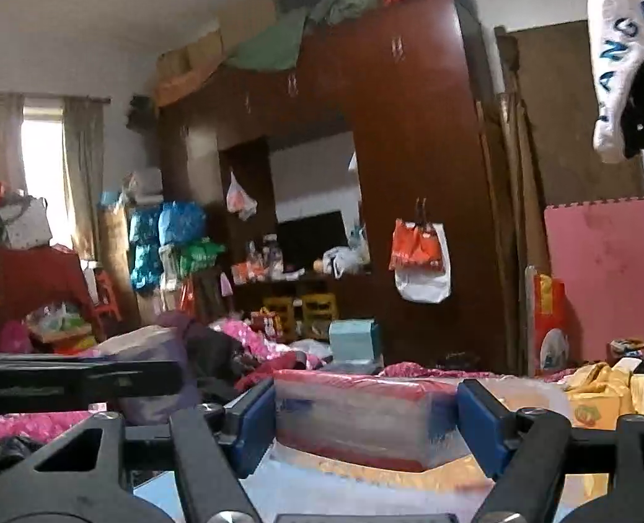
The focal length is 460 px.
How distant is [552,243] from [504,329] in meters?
0.634

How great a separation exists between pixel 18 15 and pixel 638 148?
13.781 ft

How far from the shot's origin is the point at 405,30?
2.452 m

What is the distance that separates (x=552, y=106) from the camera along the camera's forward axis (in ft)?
8.209

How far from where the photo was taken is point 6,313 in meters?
2.530

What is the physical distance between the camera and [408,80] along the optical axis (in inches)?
98.00

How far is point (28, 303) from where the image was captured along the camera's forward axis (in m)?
2.668

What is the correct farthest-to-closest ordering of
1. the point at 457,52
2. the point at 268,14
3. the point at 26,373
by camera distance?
the point at 268,14 > the point at 457,52 > the point at 26,373

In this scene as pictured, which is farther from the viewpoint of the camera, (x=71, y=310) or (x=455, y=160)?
(x=71, y=310)

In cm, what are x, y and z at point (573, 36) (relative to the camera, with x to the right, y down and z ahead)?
(153.6, -144.3, 234.9)

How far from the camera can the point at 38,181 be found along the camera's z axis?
3313 mm

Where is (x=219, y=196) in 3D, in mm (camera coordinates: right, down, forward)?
(-789, -498, 3458)

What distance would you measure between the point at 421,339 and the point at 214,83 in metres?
2.431

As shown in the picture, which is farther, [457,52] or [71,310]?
[71,310]

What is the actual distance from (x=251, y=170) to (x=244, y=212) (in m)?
0.386

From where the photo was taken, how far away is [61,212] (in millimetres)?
3462

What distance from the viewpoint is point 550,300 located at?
7.697ft

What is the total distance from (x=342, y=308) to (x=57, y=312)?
1.961 m

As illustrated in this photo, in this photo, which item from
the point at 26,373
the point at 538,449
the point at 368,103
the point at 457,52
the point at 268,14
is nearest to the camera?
the point at 538,449

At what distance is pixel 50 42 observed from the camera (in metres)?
3.272

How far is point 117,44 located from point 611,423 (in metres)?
4.614

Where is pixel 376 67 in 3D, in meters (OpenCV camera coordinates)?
(0.305, -1.165, 2.590)

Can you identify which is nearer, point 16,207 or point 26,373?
point 26,373
